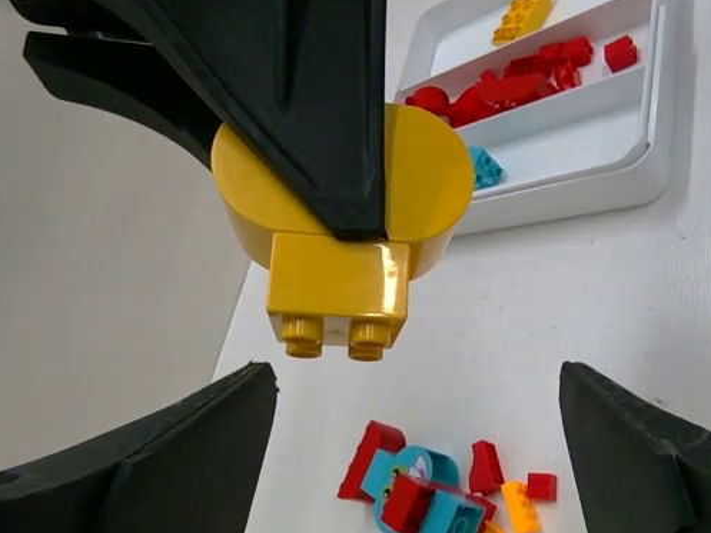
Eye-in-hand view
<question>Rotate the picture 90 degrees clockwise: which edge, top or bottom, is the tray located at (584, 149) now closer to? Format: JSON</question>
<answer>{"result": "bottom"}</answer>
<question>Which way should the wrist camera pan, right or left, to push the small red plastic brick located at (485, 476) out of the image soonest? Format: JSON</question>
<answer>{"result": "left"}</answer>
